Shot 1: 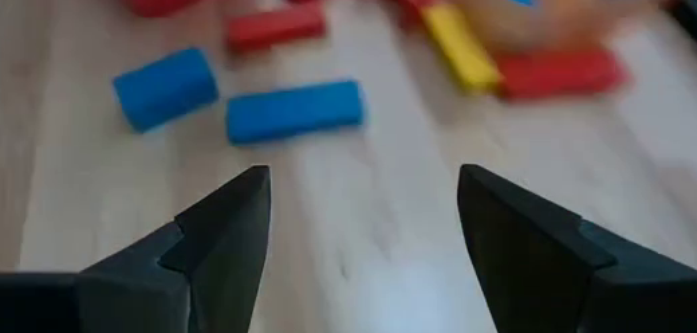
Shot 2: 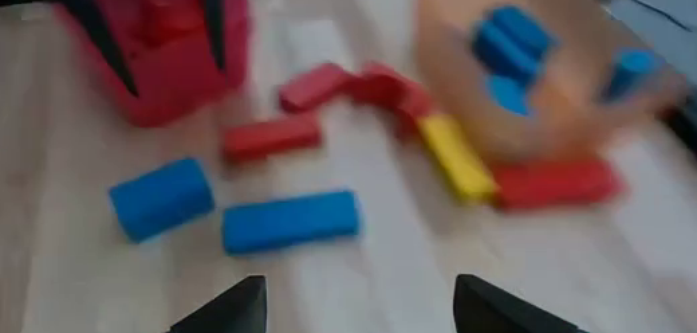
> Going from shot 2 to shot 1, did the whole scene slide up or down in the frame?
up
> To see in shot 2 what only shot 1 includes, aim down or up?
down
